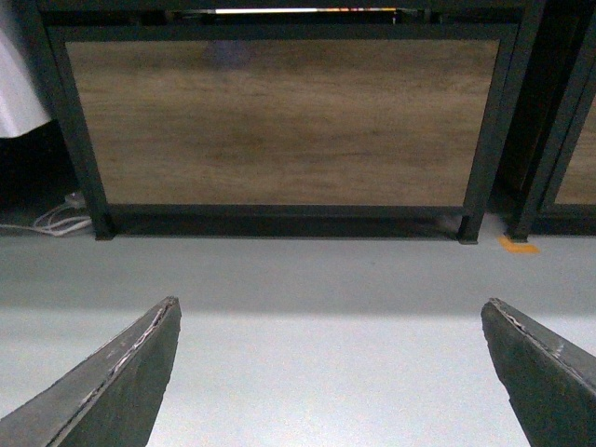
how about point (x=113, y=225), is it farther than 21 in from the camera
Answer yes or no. yes
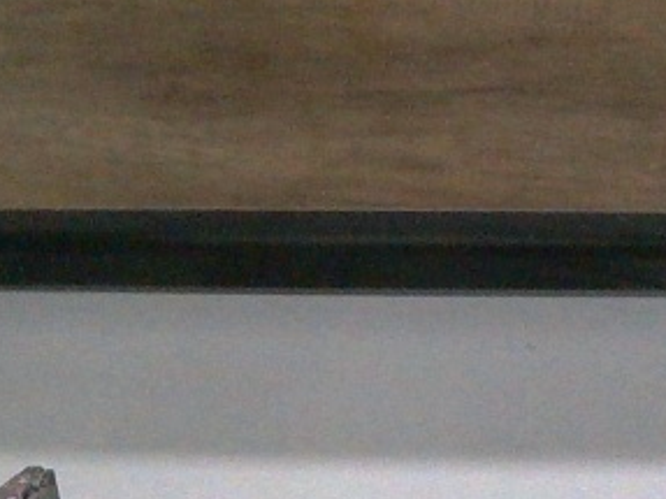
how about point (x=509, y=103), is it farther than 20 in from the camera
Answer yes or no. yes
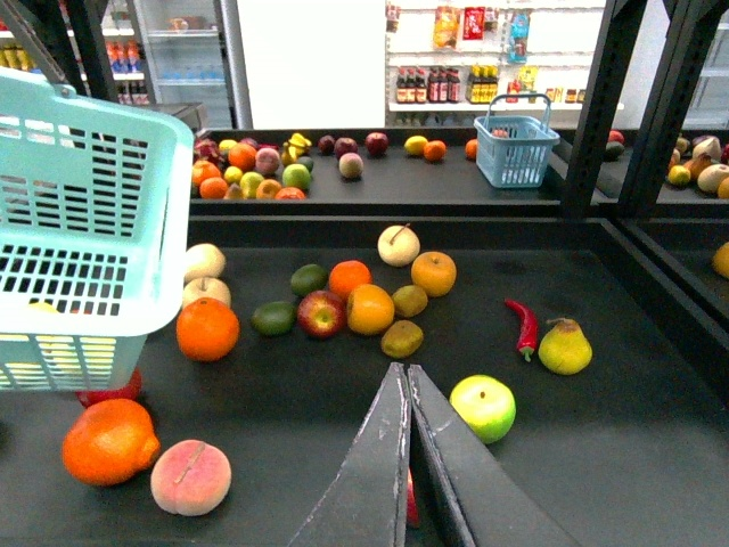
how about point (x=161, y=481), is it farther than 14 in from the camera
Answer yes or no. yes
